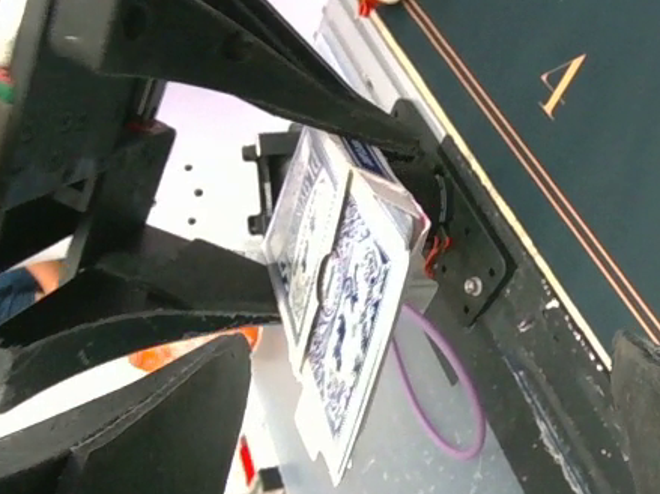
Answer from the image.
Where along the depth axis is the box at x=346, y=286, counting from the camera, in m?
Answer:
0.169
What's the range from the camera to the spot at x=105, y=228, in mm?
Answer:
215
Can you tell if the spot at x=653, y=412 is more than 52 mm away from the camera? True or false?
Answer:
true
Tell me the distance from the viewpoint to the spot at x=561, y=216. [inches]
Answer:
15.5
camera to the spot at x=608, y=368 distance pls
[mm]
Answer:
359
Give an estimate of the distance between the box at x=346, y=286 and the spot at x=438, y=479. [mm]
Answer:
393
